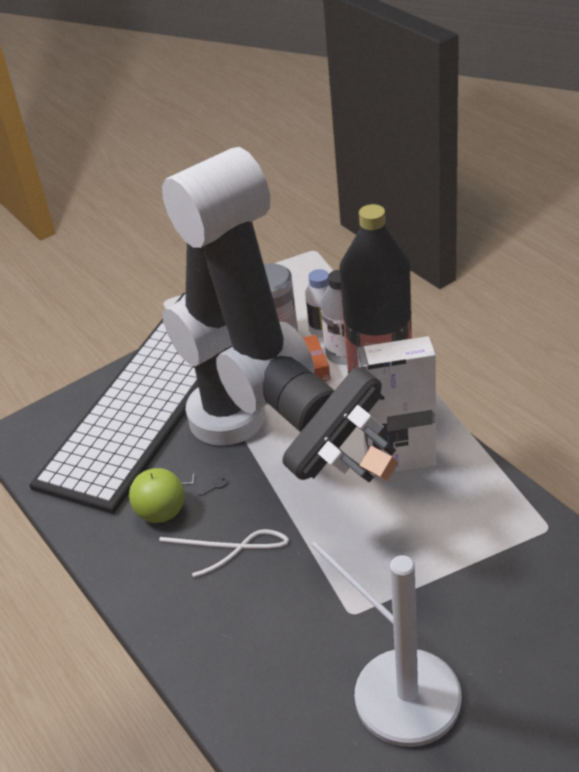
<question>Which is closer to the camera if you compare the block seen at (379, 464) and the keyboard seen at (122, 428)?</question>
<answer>block</answer>
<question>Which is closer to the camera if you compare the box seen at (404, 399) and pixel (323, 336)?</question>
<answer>box seen at (404, 399)</answer>
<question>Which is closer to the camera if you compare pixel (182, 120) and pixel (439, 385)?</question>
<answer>pixel (439, 385)</answer>
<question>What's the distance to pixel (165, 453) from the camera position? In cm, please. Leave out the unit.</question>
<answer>144</answer>
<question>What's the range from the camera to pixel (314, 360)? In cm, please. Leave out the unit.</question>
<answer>151</answer>
